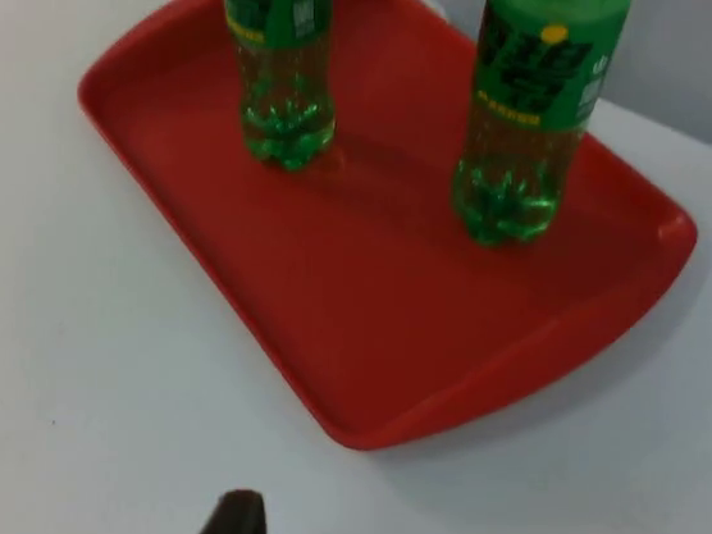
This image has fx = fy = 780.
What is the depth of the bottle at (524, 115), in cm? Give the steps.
Real size ≈ 5.7 cm
Opposite edges: (470, 106), (584, 127)
Apparent size = √((584 − 470)² + (127 − 106)²) = 116 px
Distance = focal length × real size / apparent size = 780 × 5.7 / 116 = 38.3 cm
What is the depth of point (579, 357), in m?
0.41
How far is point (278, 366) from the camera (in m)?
0.43
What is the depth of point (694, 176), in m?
0.50
